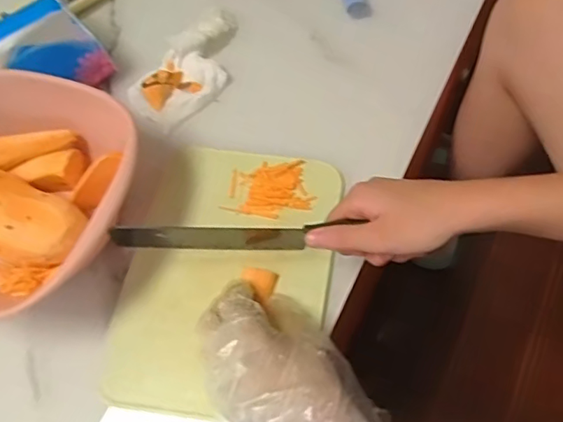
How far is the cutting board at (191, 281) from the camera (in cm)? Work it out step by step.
Opposite edges: (241, 151), (200, 419)
Physical size: about 25.2 cm
Size in pixels = sqrt((241 - 200)^2 + (419 - 151)^2) = 271 px
Focal length: about 520 px
Depth = focal length * physical size / size in pixels = 520 * 25.2 / 271 = 48.4 cm
